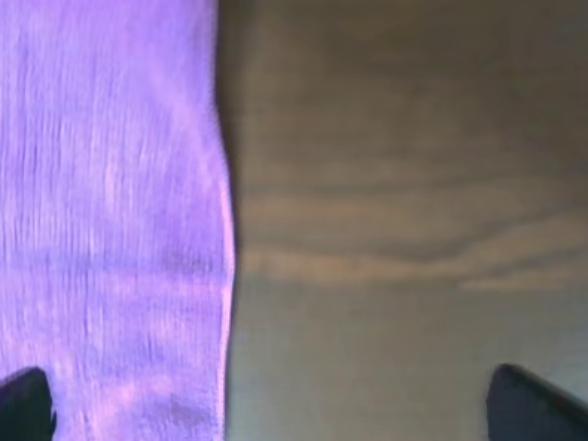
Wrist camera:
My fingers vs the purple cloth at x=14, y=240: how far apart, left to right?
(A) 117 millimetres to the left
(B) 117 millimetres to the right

(A)

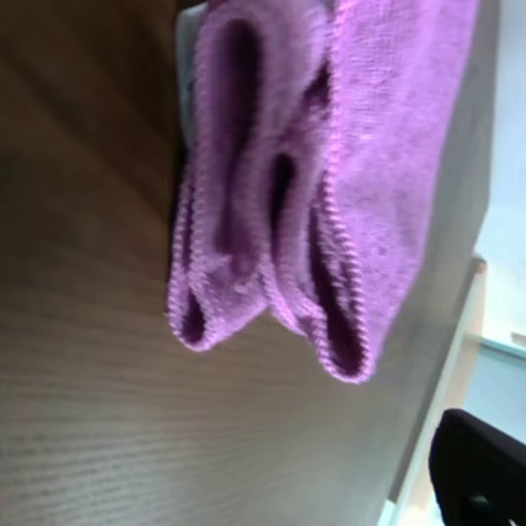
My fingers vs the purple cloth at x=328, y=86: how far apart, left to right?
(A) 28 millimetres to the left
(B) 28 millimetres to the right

(B)

